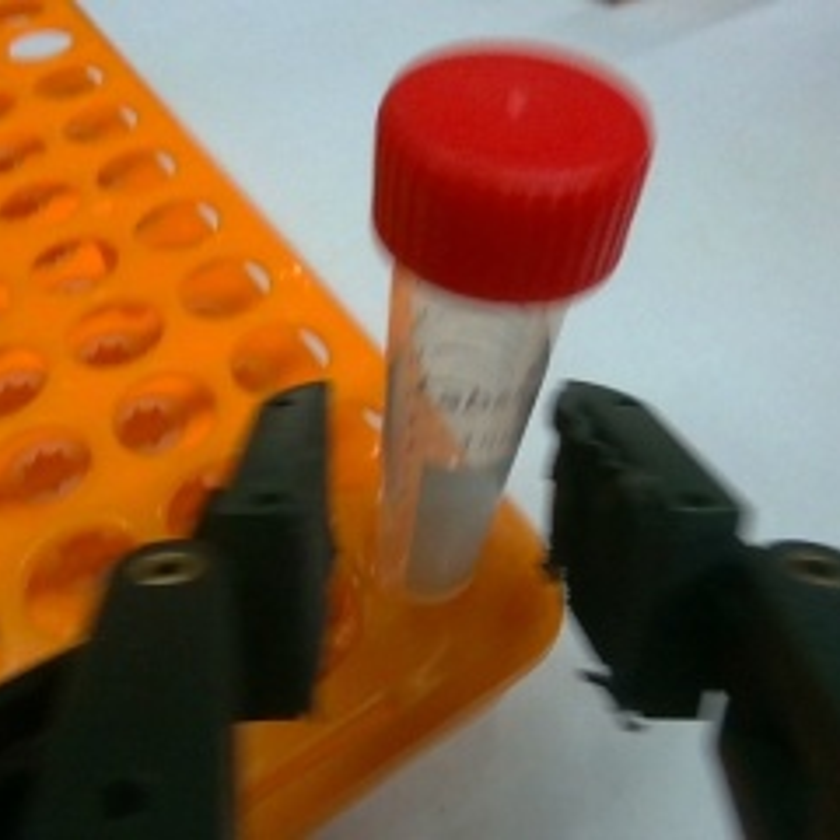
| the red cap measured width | 1.9 cm |
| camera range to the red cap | 5.4 cm |
